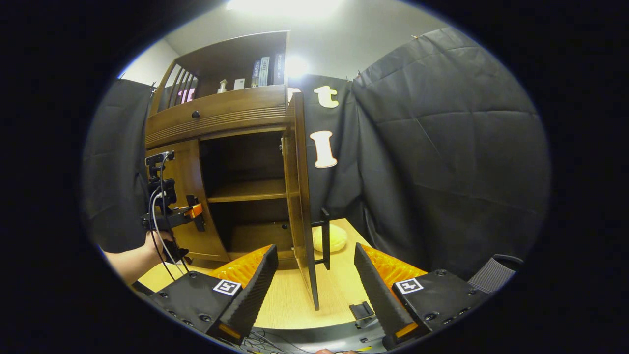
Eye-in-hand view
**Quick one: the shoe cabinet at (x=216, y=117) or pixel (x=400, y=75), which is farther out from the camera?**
Pixel (x=400, y=75).

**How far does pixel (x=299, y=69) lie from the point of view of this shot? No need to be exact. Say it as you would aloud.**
One hundred seven centimetres.

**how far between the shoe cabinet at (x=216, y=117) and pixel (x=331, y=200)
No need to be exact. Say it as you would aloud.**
One hundred three centimetres.

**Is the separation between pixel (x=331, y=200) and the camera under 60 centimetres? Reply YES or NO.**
NO.

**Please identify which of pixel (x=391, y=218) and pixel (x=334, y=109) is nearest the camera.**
Pixel (x=391, y=218).

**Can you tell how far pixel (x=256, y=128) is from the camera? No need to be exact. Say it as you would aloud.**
Forty centimetres.

